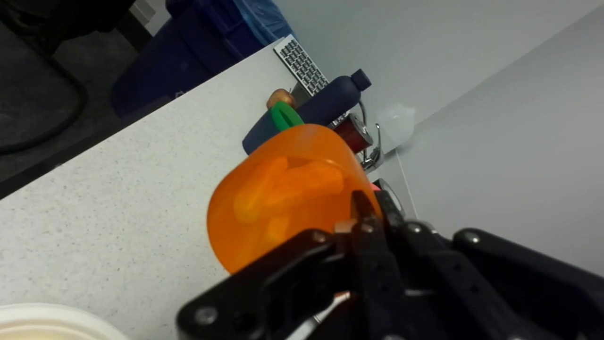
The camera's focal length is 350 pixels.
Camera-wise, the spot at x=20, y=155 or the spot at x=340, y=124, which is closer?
the spot at x=340, y=124
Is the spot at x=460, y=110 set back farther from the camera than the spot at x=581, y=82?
yes
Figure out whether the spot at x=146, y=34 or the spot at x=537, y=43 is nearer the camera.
the spot at x=537, y=43
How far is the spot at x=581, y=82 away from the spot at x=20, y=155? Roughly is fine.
176 cm
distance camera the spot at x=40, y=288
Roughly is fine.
24 cm
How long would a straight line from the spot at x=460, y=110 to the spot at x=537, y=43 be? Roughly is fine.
36 cm
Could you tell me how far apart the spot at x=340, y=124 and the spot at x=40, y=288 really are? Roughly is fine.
67 cm
